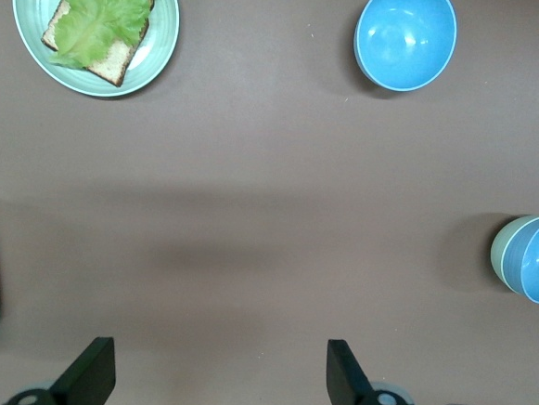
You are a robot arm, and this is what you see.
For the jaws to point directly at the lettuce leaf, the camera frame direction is up.
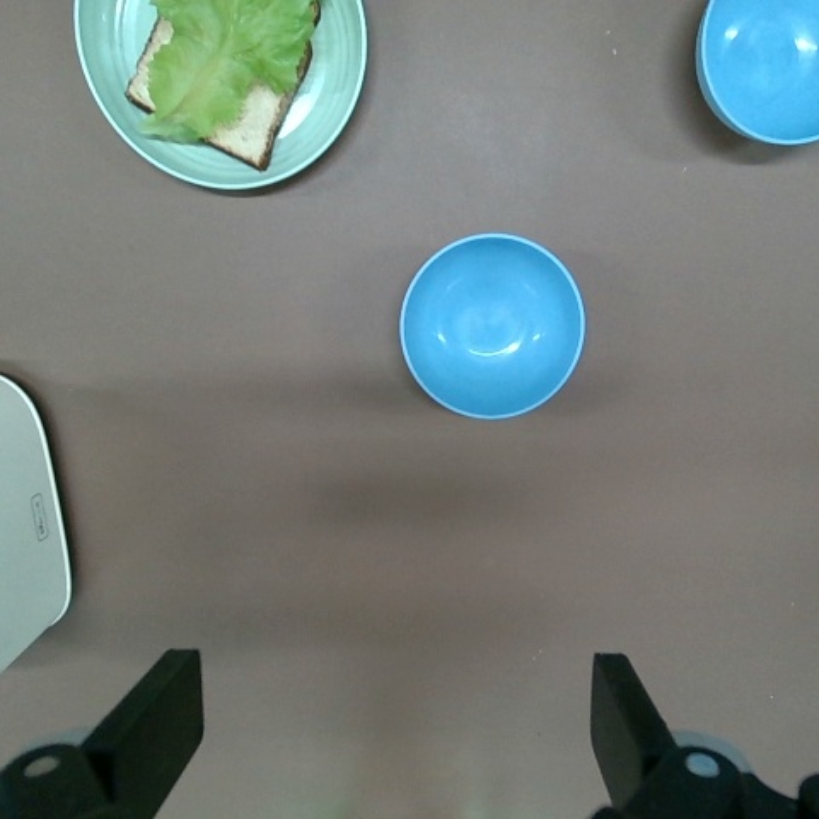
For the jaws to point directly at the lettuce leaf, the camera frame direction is up.
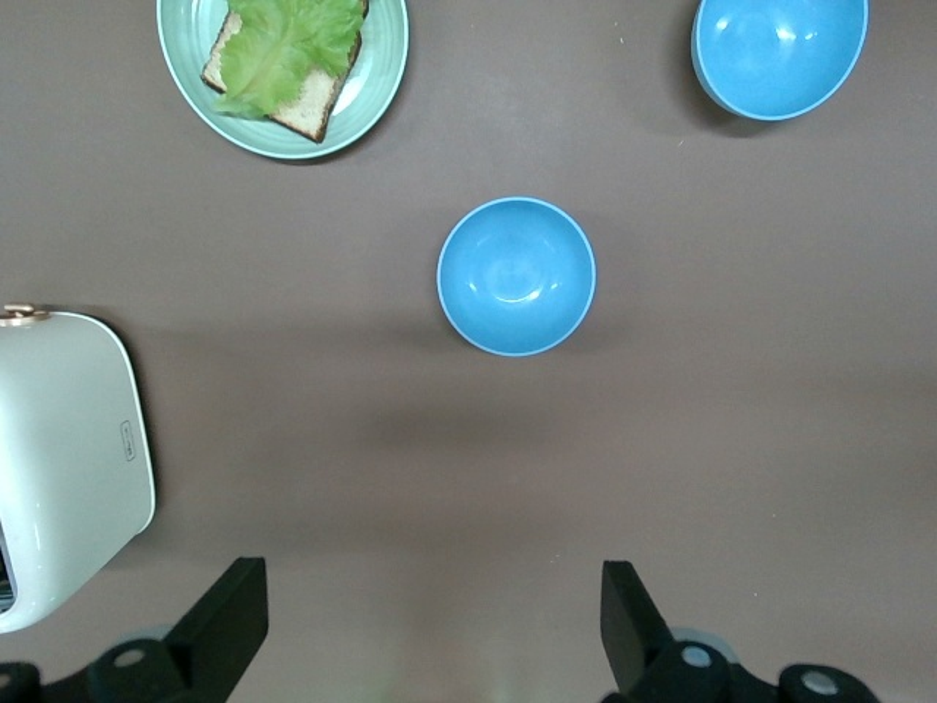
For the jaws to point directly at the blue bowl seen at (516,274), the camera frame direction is up.
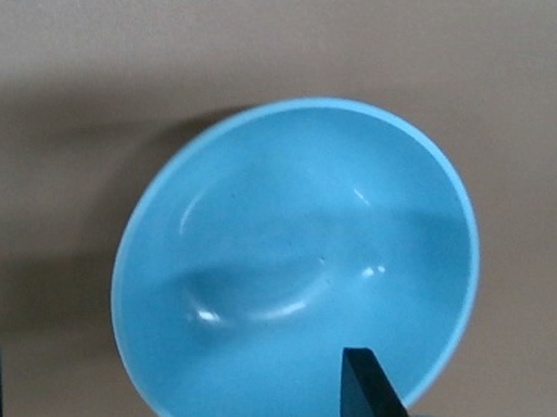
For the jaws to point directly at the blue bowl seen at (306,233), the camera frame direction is up.
